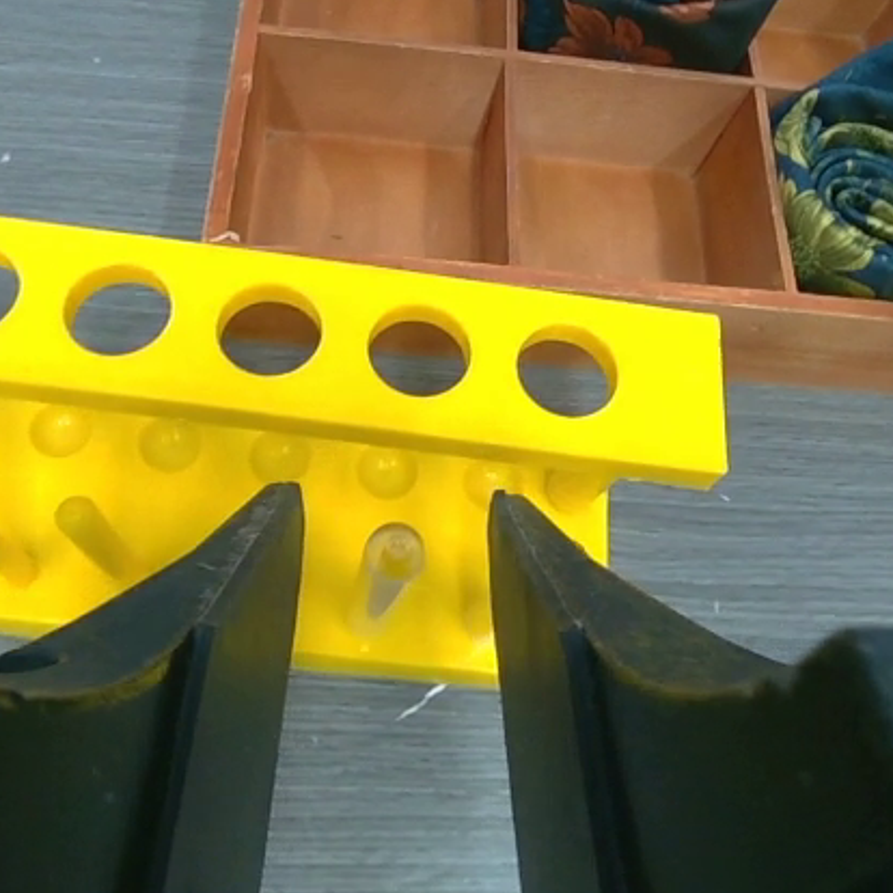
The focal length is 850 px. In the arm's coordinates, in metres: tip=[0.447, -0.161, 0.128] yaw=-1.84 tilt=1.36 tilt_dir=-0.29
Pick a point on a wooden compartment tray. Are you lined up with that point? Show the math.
Wooden compartment tray: at (395, 136)
Going straight down, the gripper lands at: (378, 545)
Offset right in the image: about 0.009 m
Offset up in the image: about 0.176 m
Image right, in the arm's axes = (cos(yaw), sin(yaw)) = (cos(-1.84), sin(-1.84)) = (-0.266, -0.964)
Image up, in the arm's axes = (-sin(yaw), cos(yaw)) = (0.964, -0.266)
Move = offset right * image right + offset up * image up = 0.009 * (-0.266, -0.964) + 0.176 * (0.964, -0.266) = (0.167, -0.055) m
Goal = tip + move = (0.447, -0.161) + (0.167, -0.055) = (0.614, -0.216) m
Distance to move = sqrt(0.167^2 + (-0.055)^2) = 0.176 m
Lined up (within 0.02 m)? 0.176 >= 0.02, so no
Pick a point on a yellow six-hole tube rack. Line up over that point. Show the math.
Yellow six-hole tube rack: at (3, 473)
Going straight down, the gripper lands at: (378, 545)
Offset right in the image: about -0.100 m
Offset up in the image: about 0.038 m
Image right, in the arm's axes = (cos(yaw), sin(yaw)) = (cos(-1.84), sin(-1.84)) = (-0.266, -0.964)
Image up, in the arm's axes = (-sin(yaw), cos(yaw)) = (0.964, -0.266)
Move = offset right * image right + offset up * image up = -0.100 * (-0.266, -0.964) + 0.038 * (0.964, -0.266) = (0.063, 0.086) m
Goal = tip + move = (0.447, -0.161) + (0.063, 0.086) = (0.510, -0.075) m
Distance to move = sqrt(0.063^2 + 0.086^2) = 0.107 m
Lined up to begin with (within 0.02 m)? 0.107 >= 0.02, so no
